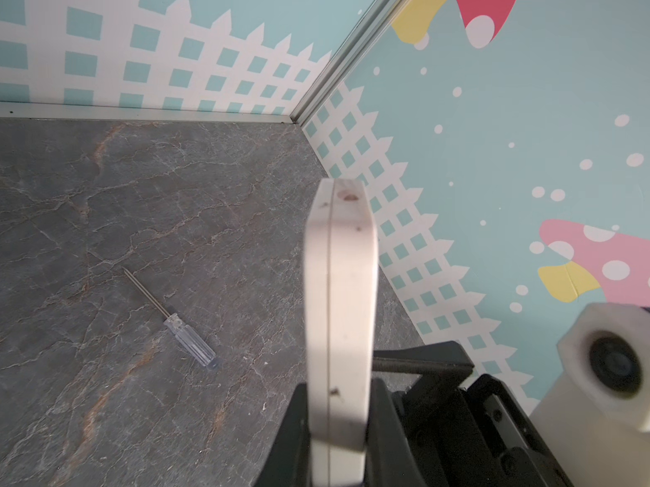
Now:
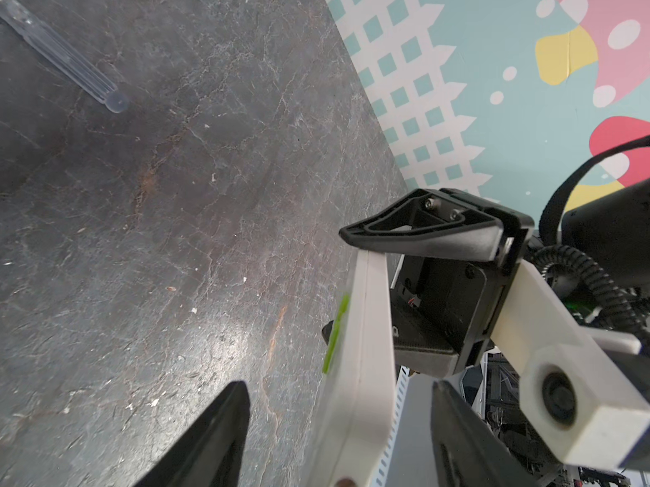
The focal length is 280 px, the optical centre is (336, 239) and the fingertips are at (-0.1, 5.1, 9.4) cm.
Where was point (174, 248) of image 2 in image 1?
[225, 478]
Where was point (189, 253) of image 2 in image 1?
[235, 482]
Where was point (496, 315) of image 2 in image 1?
out of view
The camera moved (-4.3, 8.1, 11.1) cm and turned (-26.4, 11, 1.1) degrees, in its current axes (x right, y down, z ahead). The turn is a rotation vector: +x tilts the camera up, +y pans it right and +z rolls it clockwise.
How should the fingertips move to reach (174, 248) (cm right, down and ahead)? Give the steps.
Match in image 1: (225, 478)
Lens distortion: small, but non-square pixels can throw off triangulation
Depth ≈ 22.8 cm
Right of the camera = (x - centre x) · depth / focal length = (174 - 336) · 22.8 / 280 = -13.2 cm
Down from the camera = (y - centre y) · depth / focal length = (248 - 239) · 22.8 / 280 = 0.7 cm
From the fingertips = (right, down, depth) - fingertips = (-13.2, 0.7, 22.8) - (-0.1, 5.1, 9.4) = (-13.1, -4.4, 13.4) cm
Between the fingers? no
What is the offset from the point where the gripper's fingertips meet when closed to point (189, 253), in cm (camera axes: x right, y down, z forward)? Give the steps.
Match in image 1: (235, 482)
Lens distortion: small, but non-square pixels can throw off triangulation
Depth ≈ 23.6 cm
Right of the camera = (x - centre x) · depth / focal length = (189 - 336) · 23.6 / 280 = -12.4 cm
Down from the camera = (y - centre y) · depth / focal length = (253 - 239) · 23.6 / 280 = 1.2 cm
From the fingertips = (right, down, depth) - fingertips = (-12.4, 1.2, 23.6) - (-0.1, 5.1, 9.4) = (-12.3, -3.9, 14.2) cm
Between the fingers? no
